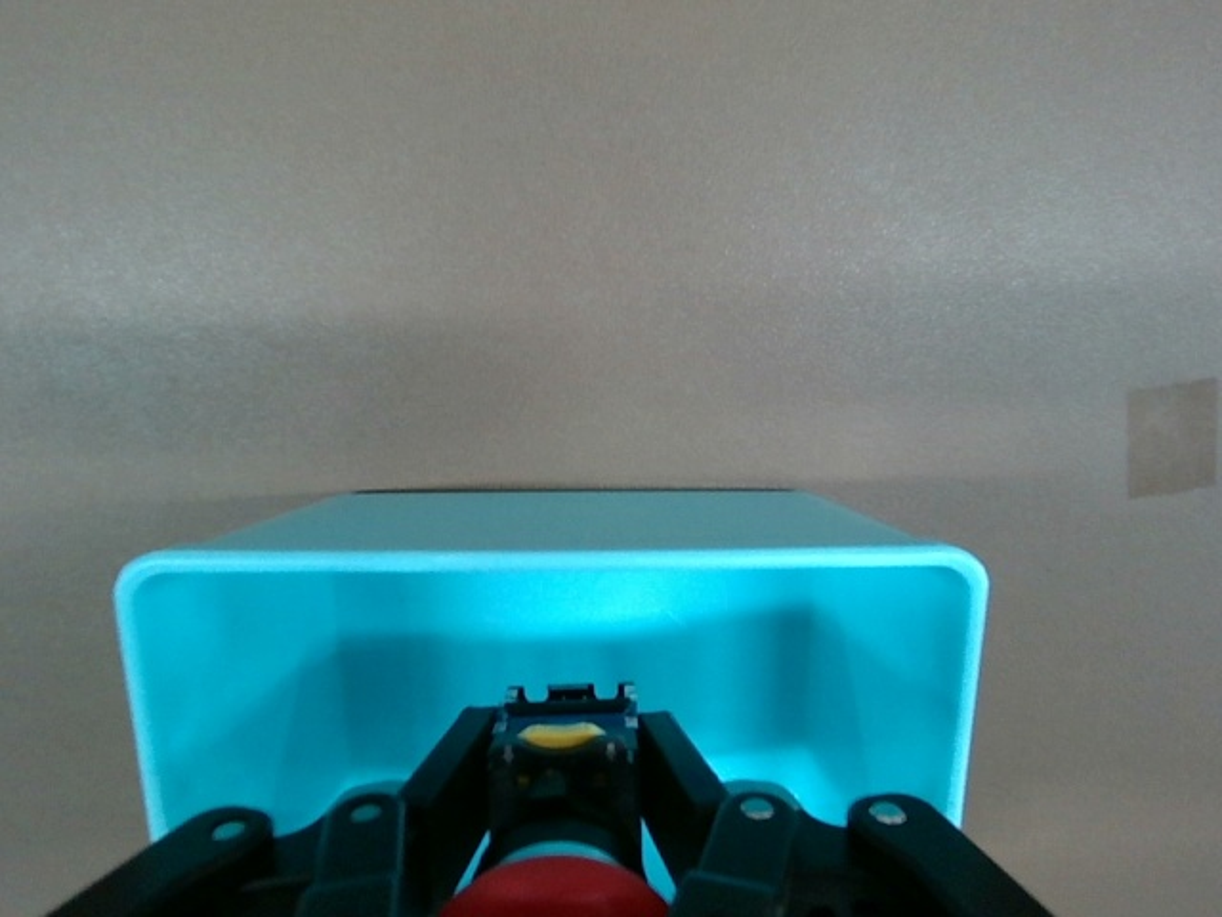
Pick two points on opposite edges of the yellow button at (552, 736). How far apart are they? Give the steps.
Actual size ≈ 1.5 cm
Edges: (520, 738), (602, 735)
Size in pixels = sqrt((602 - 520)^2 + (738 - 735)^2) = 82 px
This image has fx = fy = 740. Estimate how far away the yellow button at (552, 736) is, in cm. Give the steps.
Distance = focal length * actual size / size in pixels = 740 * 1.5 / 82 = 13.5 cm
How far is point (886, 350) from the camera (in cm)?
18.4
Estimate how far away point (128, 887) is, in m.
0.10
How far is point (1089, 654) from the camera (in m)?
0.20
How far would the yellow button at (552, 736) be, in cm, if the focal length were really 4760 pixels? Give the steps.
Distance = focal length * actual size / size in pixels = 4760 * 1.5 / 82 = 87.1 cm
